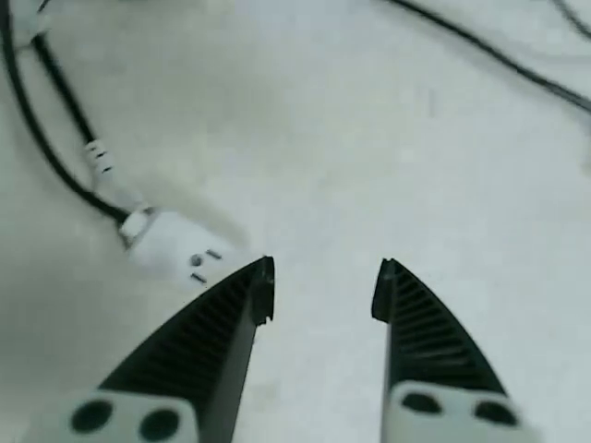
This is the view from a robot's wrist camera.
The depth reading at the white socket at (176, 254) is 7.6 in.
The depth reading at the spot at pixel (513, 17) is 7.6 in.
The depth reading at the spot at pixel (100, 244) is 7.6 in.
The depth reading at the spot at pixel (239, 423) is 8.4 in.
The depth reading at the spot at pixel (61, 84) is 7.2 in.
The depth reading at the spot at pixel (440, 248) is 8.0 in.
